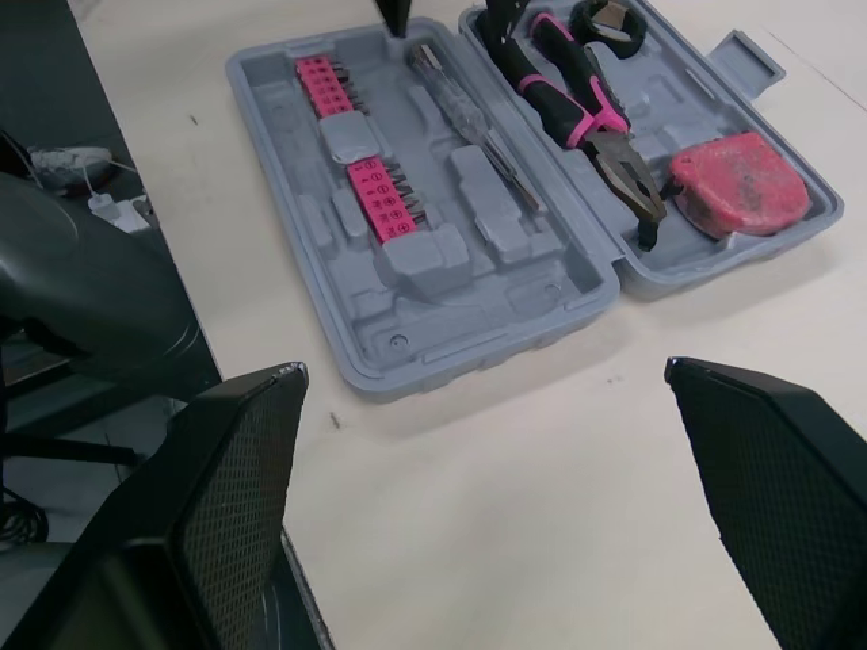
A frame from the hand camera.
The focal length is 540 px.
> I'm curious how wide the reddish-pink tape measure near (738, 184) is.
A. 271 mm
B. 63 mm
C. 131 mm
B
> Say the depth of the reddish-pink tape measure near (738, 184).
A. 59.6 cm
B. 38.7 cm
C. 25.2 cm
C
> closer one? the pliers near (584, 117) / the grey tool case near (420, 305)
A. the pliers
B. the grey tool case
B
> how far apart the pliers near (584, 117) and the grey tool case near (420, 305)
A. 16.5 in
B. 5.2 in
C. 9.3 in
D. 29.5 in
B
